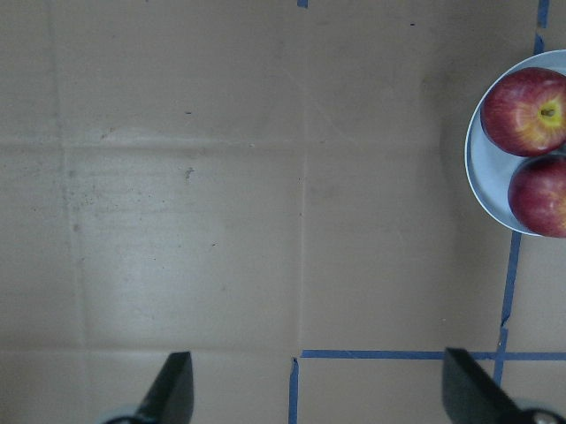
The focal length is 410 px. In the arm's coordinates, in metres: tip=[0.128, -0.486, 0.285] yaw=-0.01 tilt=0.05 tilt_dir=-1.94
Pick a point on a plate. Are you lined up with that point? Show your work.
Plate: pixel (490, 167)
Going straight down, the gripper lands at: (301, 230)
Gap right in the image ≈ 0.194 m
Gap up in the image ≈ 0.065 m
Image right, in the arm's axes = (cos(yaw), sin(yaw)) = (cos(-0.01), sin(-0.01)) = (1.000, -0.010)
Image up, in the arm's axes = (-sin(yaw), cos(yaw)) = (0.010, 1.000)
Move = gap right × image right + gap up × image up = 0.194 × (1.000, -0.010) + 0.065 × (0.010, 1.000) = (0.195, 0.063) m
Goal = tip + move = (0.128, -0.486) + (0.195, 0.063) = (0.323, -0.423) m
Distance to move = √(0.195² + 0.063²) = 0.205 m
Lined up (within 0.02 m)? 0.205 ≥ 0.02, so no
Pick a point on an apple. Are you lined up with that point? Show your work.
Apple: pixel (523, 108)
Going straight down, the gripper lands at: (301, 230)
Gap right in the image ≈ 0.191 m
Gap up in the image ≈ 0.118 m
Image right, in the arm's axes = (cos(yaw), sin(yaw)) = (cos(-0.01), sin(-0.01)) = (1.000, -0.010)
Image up, in the arm's axes = (-sin(yaw), cos(yaw)) = (0.010, 1.000)
Move = gap right × image right + gap up × image up = 0.191 × (1.000, -0.010) + 0.118 × (0.010, 1.000) = (0.192, 0.116) m
Goal = tip + move = (0.128, -0.486) + (0.192, 0.116) = (0.320, -0.370) m
Distance to move = √(0.192² + 0.116²) = 0.224 m
Lined up (within 0.02 m)? 0.224 ≥ 0.02, so no
